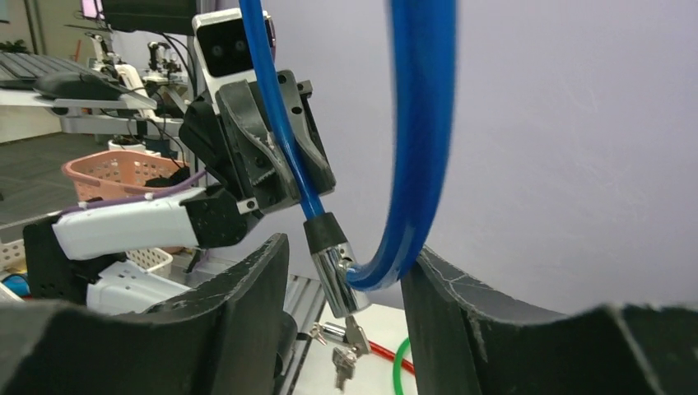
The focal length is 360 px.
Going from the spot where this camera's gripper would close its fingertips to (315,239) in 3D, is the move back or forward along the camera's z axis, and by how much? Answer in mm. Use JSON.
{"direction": "forward", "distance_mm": 58}

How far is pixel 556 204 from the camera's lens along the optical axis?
644 mm

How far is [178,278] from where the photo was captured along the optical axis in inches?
28.61

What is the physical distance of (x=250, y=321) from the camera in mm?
85

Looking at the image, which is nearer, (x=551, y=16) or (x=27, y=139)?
(x=551, y=16)

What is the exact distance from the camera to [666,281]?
2.154ft

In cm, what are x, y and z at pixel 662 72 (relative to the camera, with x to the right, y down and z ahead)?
(48.6, -19.6, 54.5)

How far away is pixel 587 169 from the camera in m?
0.614

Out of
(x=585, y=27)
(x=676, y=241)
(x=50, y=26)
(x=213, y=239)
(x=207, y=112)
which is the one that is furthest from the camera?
(x=50, y=26)

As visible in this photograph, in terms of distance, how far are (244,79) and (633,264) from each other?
29.65 inches

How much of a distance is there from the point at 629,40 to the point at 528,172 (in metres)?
0.241

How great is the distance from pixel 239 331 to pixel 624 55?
2.293 feet

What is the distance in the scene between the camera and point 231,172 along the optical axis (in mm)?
352

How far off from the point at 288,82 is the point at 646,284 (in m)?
0.772

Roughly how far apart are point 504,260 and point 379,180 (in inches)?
11.58

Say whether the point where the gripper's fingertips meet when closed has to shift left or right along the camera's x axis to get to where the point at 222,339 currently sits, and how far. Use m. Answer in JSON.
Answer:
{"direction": "left", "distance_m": 0.022}

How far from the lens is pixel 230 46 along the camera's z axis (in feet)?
0.875

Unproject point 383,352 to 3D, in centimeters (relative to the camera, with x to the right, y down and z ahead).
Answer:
(6.2, 26.5, 61.2)

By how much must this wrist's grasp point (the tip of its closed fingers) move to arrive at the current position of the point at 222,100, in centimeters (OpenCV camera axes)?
(-8.9, -8.8, 10.8)

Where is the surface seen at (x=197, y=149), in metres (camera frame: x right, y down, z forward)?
(-0.148, -0.049, 0.351)

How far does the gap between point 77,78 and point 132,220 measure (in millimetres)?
244

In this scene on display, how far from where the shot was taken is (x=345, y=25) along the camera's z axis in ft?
1.983

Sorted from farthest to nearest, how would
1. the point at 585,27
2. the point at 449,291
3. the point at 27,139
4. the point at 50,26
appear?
the point at 50,26 → the point at 27,139 → the point at 585,27 → the point at 449,291

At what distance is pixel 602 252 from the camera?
66.0 cm

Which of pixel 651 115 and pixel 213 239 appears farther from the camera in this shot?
pixel 651 115

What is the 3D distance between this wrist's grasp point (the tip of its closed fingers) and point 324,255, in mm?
58

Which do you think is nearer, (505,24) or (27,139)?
(505,24)
